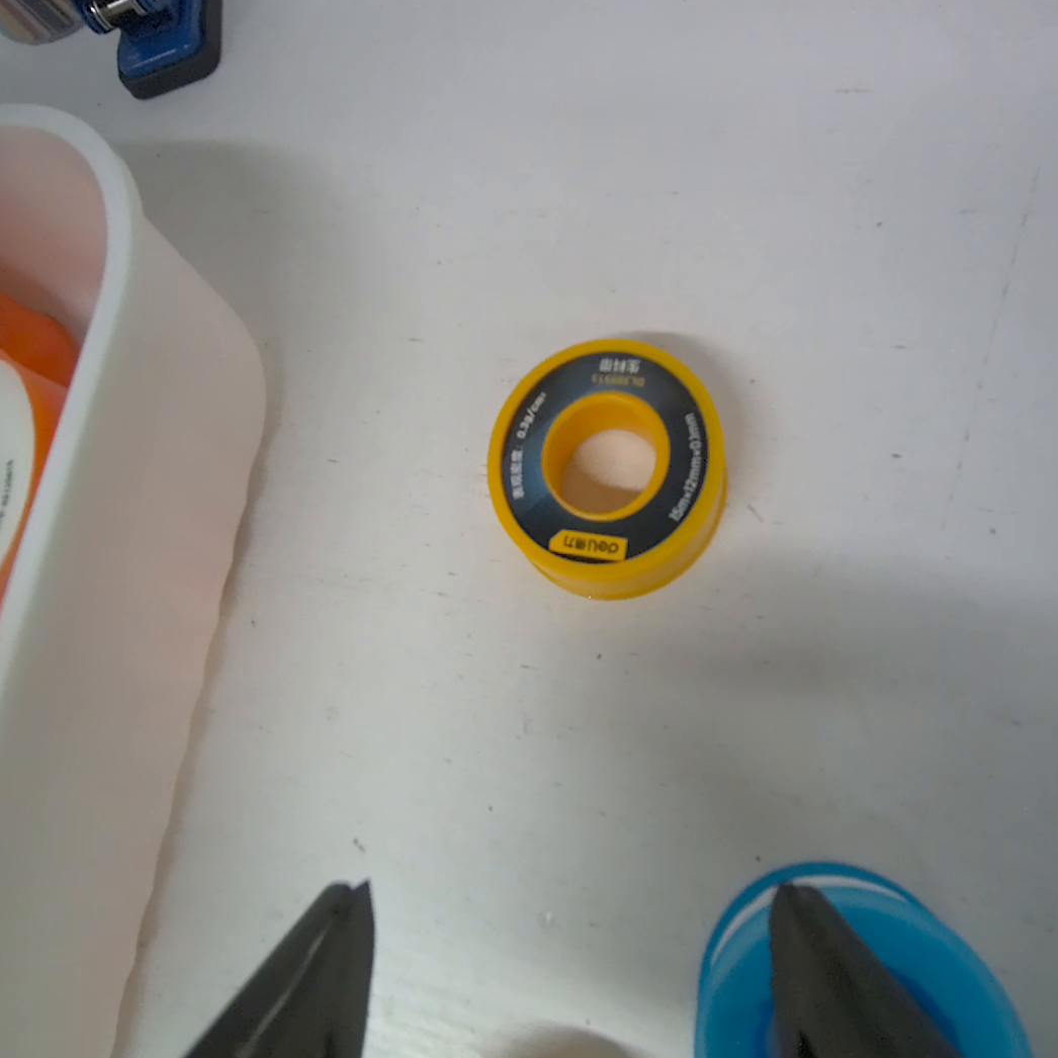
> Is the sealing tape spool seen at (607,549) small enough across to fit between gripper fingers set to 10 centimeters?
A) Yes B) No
A
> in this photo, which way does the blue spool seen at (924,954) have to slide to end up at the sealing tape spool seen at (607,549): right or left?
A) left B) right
A
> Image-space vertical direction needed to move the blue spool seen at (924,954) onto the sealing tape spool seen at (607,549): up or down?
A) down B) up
B
